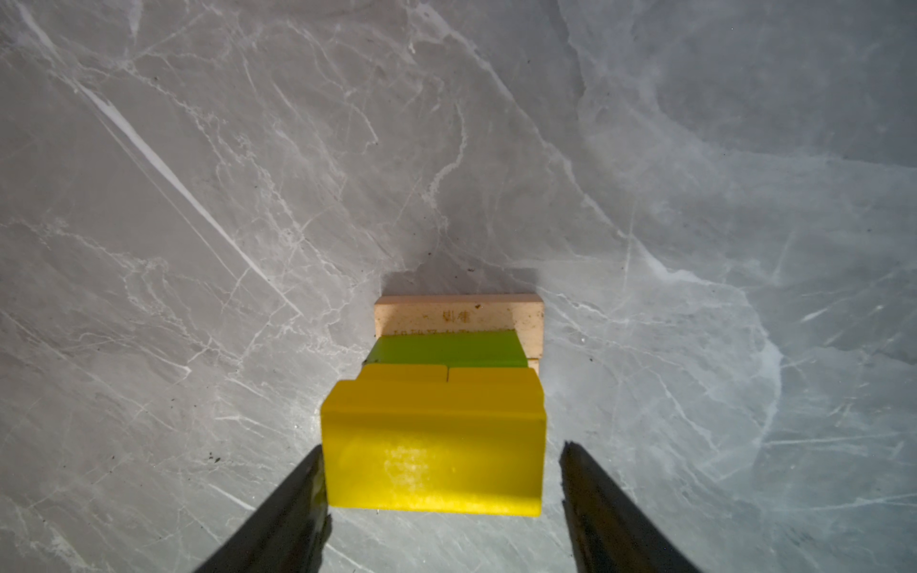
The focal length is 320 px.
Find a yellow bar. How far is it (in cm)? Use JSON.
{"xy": [431, 476], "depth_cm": 8.7}
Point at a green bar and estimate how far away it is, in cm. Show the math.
Location: (446, 349)
Opposite edges: (371, 351), (522, 348)
Size in pixels = √((522 − 371)² + (351 − 348)²) = 151 px
Physical size ≈ 5.9 cm
Distance from the camera = focal length × physical size ÷ size in pixels = 320 × 5.9 ÷ 151 = 12.5 cm
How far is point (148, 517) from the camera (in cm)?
19.0
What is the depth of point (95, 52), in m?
0.140
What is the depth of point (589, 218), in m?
0.145
